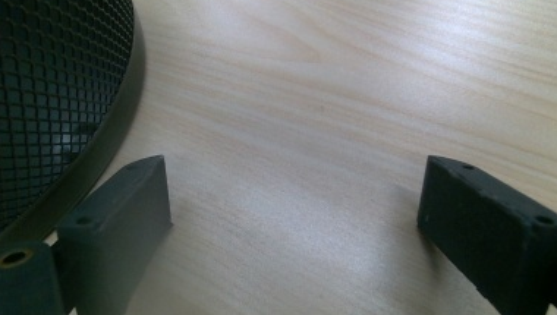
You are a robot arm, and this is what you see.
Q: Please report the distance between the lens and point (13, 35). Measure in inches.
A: 2.8
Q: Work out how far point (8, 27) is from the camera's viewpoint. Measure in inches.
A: 2.8
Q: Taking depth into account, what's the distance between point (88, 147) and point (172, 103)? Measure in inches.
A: 1.5
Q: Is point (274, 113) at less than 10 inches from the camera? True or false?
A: true
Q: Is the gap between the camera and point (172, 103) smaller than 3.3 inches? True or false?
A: false
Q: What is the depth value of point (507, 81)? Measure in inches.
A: 5.4
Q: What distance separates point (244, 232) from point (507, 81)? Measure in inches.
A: 5.0
